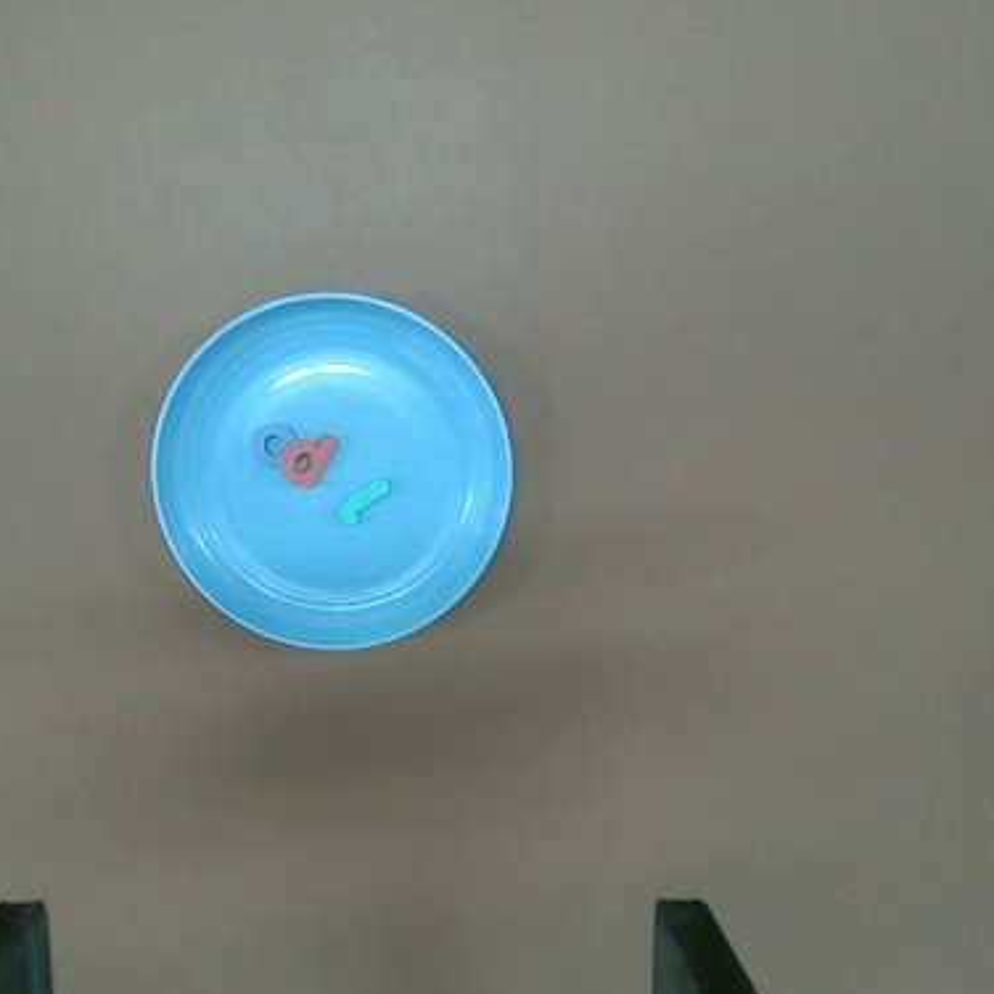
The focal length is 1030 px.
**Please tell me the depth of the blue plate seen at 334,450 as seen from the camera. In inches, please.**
around 22.8 inches

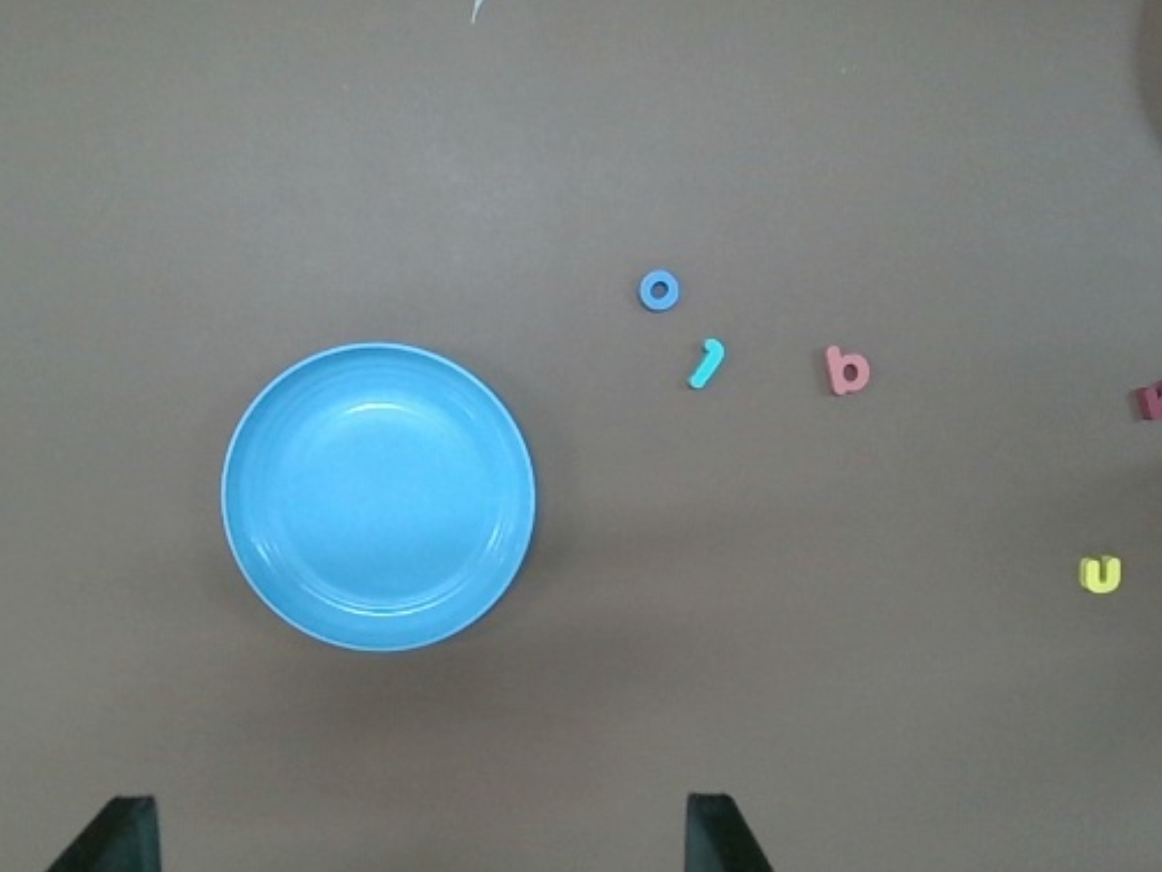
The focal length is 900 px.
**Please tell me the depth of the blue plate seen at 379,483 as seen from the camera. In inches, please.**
around 22.9 inches

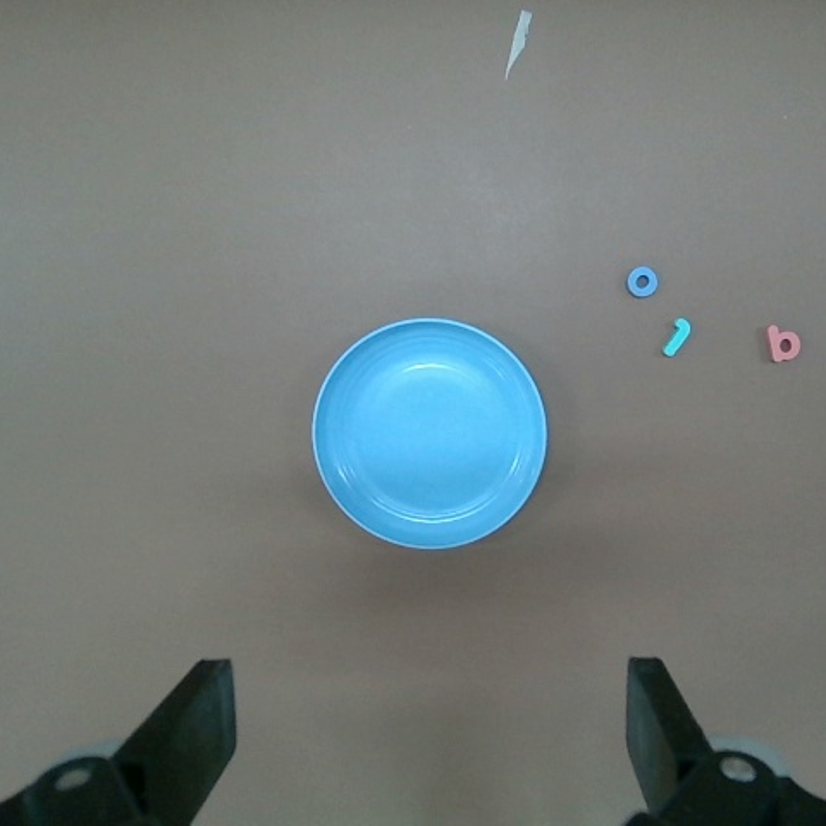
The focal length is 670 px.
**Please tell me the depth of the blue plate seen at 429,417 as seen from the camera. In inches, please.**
around 22.9 inches

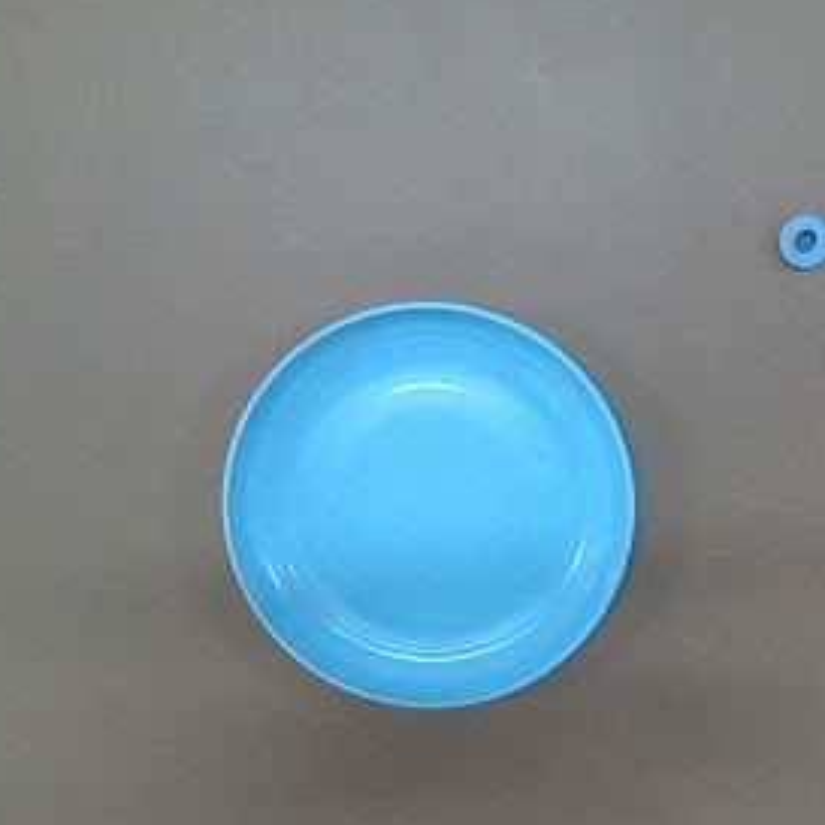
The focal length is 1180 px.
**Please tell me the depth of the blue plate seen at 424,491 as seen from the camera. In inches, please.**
around 22.9 inches

